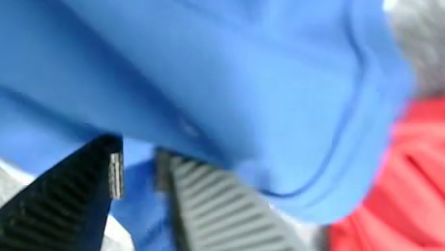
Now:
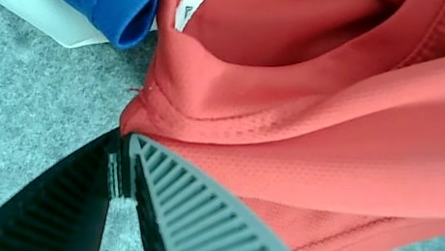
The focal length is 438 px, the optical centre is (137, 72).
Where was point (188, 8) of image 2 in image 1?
hidden
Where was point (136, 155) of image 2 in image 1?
moved
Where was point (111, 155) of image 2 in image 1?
on the gripper
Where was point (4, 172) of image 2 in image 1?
out of view
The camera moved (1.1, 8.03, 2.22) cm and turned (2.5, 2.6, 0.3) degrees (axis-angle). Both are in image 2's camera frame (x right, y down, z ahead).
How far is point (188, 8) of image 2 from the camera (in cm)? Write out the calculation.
Same point in image 1: hidden, so can't triangulate
Estimated depth ≈ 13.7 cm
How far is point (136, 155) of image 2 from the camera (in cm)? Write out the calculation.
Same point in image 1: it moved, so can't triangulate
Estimated depth ≈ 11.7 cm
